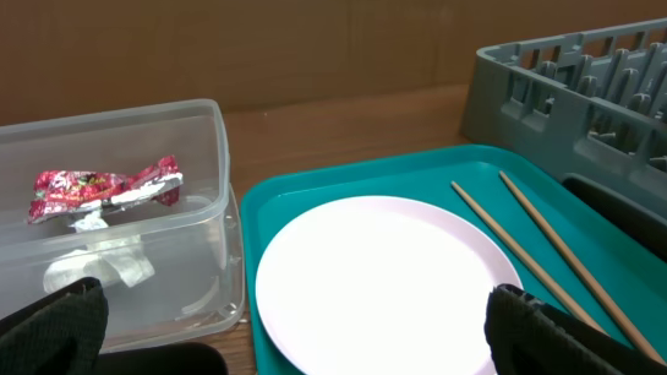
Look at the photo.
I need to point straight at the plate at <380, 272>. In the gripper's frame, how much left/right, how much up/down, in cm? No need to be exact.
6 centimeters to the right; 14 centimeters down.
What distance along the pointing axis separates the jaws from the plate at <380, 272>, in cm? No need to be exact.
17 centimeters.
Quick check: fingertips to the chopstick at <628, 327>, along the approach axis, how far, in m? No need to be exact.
0.11 meters.
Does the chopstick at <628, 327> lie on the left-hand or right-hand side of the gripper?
Right.
